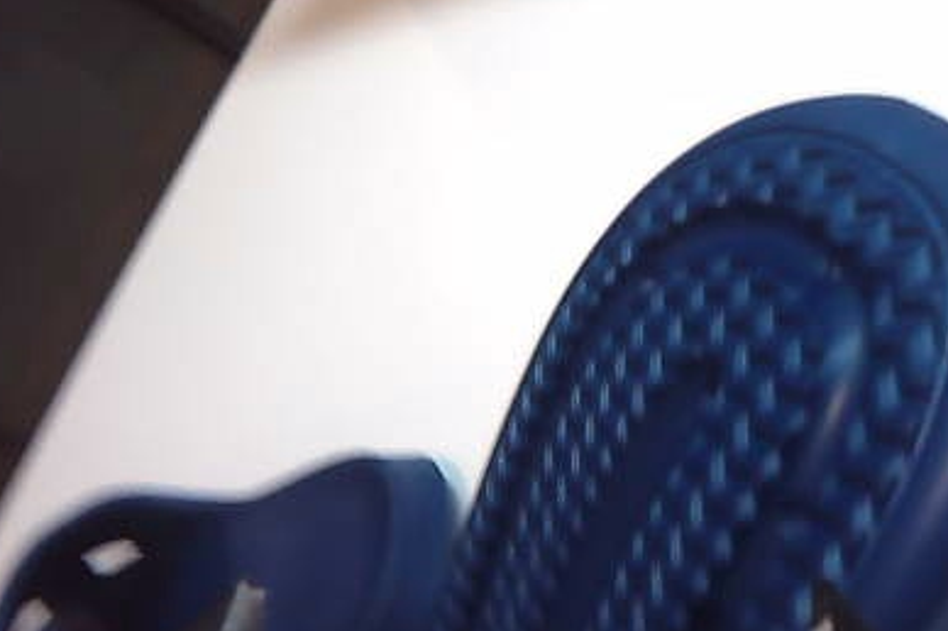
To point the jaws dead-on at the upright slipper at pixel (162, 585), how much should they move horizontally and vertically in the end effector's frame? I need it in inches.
7.0 inches left and 10.9 inches down

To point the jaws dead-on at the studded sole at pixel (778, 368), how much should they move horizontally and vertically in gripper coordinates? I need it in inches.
1.1 inches right and 1.0 inches down

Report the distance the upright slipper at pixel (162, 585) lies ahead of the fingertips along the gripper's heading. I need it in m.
0.213 metres

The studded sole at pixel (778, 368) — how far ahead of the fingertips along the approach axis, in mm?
59 millimetres

